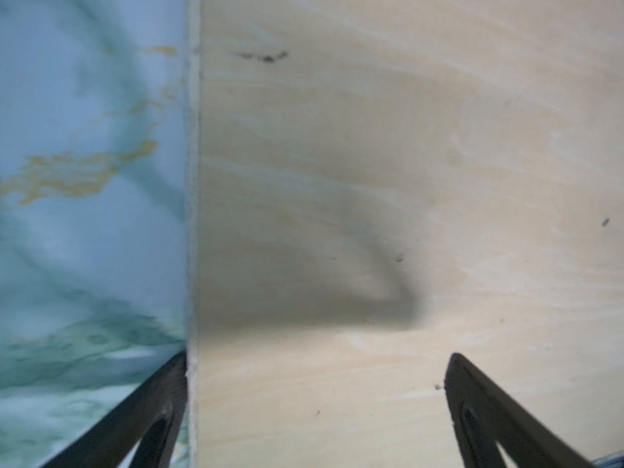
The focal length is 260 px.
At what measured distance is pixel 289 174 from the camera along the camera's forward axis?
0.251 ft

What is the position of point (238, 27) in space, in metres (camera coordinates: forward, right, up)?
(0.060, -0.018, 0.046)

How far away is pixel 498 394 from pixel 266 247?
0.254 feet

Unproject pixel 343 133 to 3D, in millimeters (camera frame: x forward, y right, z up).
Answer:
(76, 9, 28)

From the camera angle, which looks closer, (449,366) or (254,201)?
(254,201)

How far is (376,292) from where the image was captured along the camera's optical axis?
10.2 cm

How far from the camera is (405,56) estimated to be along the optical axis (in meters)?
0.072

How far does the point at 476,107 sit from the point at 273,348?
0.105m

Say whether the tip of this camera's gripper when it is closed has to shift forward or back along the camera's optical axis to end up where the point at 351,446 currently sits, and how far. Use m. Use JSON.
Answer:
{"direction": "forward", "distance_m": 0.043}

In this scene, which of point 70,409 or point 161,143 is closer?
point 161,143

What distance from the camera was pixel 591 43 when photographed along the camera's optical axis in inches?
3.31

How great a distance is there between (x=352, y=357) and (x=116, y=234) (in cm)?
9.6

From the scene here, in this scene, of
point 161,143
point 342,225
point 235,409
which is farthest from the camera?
point 235,409

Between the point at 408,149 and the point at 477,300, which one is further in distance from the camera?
the point at 477,300

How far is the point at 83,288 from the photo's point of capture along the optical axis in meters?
0.075

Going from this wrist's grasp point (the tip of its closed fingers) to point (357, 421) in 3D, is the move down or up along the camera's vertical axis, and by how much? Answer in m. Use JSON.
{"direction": "down", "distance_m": 0.041}

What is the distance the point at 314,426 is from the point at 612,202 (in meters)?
0.166

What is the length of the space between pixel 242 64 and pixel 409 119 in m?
0.051

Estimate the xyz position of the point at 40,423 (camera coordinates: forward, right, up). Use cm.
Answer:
(9.0, -8.9, -5.8)

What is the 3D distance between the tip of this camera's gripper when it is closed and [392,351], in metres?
0.041

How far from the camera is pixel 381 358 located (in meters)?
0.119

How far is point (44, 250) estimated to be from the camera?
0.069 metres

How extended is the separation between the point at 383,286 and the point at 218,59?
87mm

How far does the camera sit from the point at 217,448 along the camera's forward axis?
4.53 inches

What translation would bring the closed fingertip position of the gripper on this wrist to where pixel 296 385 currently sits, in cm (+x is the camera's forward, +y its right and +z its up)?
(1.5, -0.7, -1.3)

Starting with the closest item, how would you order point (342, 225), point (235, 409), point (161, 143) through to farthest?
point (161, 143) → point (342, 225) → point (235, 409)

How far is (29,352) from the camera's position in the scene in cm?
7.9
